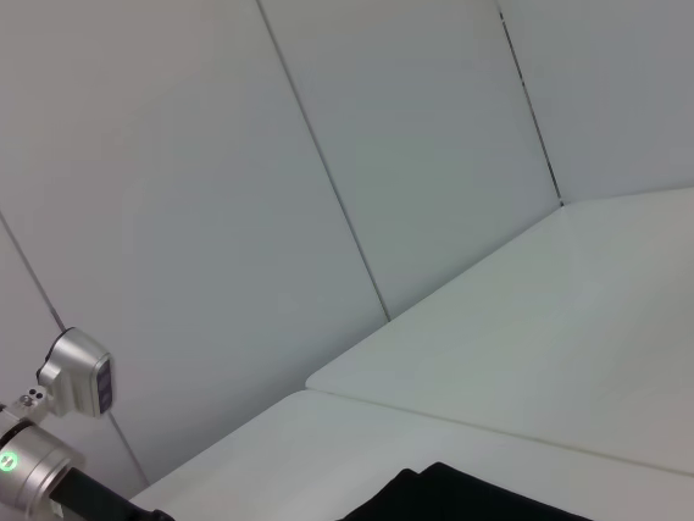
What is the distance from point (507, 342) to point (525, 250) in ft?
0.99

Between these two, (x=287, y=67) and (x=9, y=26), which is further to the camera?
(x=287, y=67)

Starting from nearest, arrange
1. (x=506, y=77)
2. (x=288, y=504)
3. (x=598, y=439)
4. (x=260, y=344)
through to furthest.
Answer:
(x=598, y=439), (x=288, y=504), (x=260, y=344), (x=506, y=77)

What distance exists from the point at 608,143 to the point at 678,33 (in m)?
0.19

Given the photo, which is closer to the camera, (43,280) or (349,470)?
(349,470)

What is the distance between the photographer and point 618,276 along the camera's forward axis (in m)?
0.85

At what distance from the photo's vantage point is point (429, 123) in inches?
41.95

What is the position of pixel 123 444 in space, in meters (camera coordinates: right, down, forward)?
(-0.262, 0.217, 0.876)

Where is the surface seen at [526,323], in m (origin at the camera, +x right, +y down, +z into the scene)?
(0.204, 0.072, 0.834)

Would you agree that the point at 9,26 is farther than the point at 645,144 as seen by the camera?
No

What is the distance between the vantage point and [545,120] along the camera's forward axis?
3.755 feet

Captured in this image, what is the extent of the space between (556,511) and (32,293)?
60.0 centimetres

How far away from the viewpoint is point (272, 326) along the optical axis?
96.1 cm

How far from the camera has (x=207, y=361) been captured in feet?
3.02

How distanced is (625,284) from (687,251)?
87 mm

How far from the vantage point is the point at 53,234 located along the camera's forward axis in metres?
0.83

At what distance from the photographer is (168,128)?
88.6cm

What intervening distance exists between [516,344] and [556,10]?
20.25 inches

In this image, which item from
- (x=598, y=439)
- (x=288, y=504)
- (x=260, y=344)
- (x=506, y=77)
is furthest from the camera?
(x=506, y=77)

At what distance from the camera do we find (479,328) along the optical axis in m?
0.87

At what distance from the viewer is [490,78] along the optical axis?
3.654 feet

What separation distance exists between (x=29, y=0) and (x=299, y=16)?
1.037 ft

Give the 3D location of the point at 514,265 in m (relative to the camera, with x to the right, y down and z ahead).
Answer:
(0.235, 0.007, 1.033)
